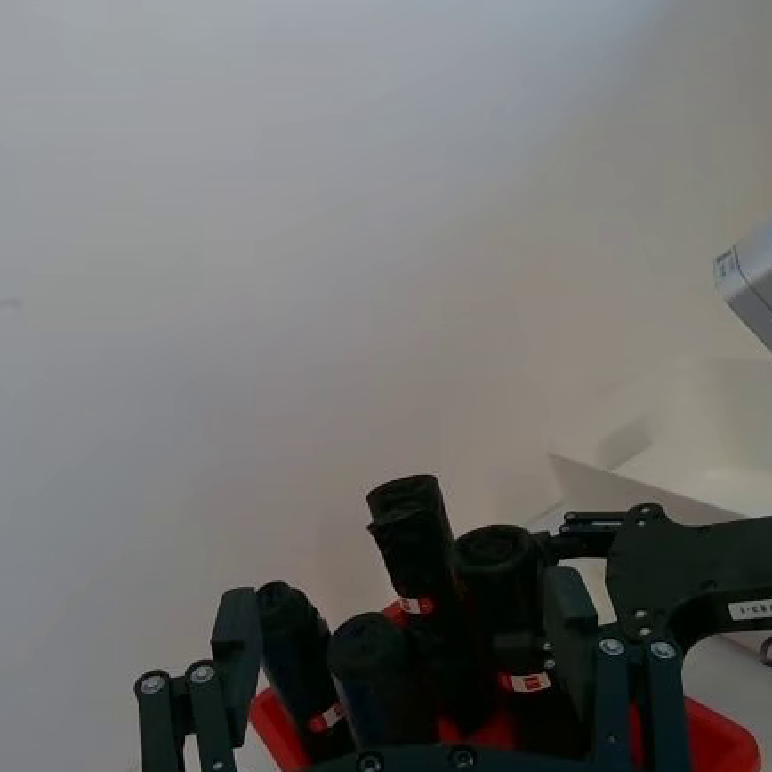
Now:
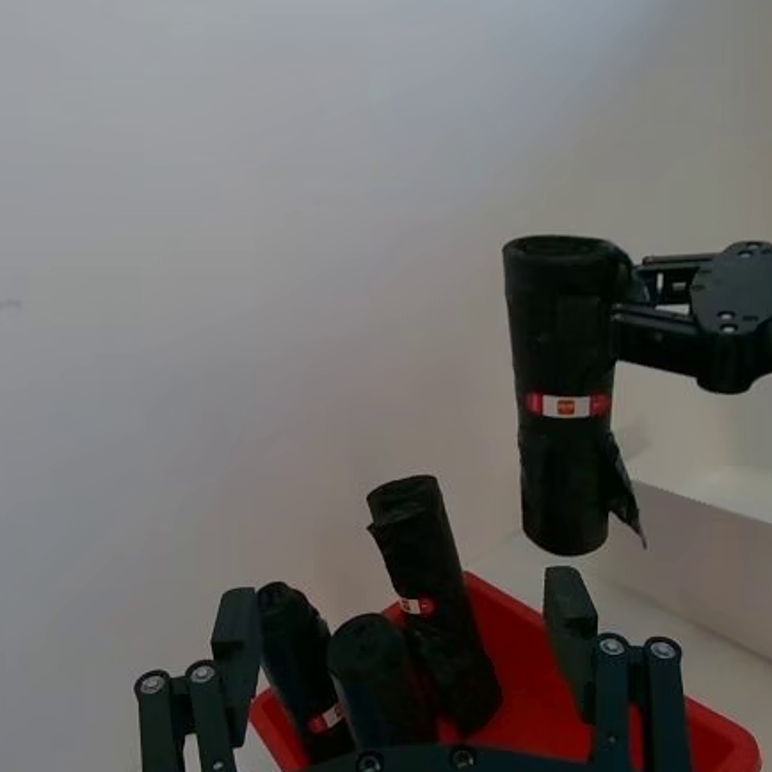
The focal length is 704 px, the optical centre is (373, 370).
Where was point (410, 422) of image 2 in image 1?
[409, 421]
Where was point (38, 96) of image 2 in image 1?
[36, 94]
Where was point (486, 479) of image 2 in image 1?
[486, 478]
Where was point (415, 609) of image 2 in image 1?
[415, 608]
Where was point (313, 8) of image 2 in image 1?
[313, 5]
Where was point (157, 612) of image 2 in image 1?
[156, 612]
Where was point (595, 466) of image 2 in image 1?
moved
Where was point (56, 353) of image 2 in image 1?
[54, 351]
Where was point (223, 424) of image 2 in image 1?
[222, 422]
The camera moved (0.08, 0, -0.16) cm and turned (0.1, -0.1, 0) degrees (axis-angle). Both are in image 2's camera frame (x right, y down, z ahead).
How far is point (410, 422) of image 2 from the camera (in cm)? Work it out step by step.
In image 1: (409, 421)
Lens distortion: small
Without the rotation = (409, 421) rotated by (-0.1, 0.1, 0) degrees = (410, 422)
Shift in x = 410 − 410 = 0 px, too small to triangulate
Depth ≈ 58.4 cm
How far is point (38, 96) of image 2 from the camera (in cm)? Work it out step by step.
In image 1: (36, 94)
Lens distortion: small
Without the rotation = (36, 94) rotated by (-0.1, 0.1, 0) degrees = (38, 96)
Shift in x = 38 − 38 = 0 px, too small to triangulate
Depth ≈ 43.8 cm
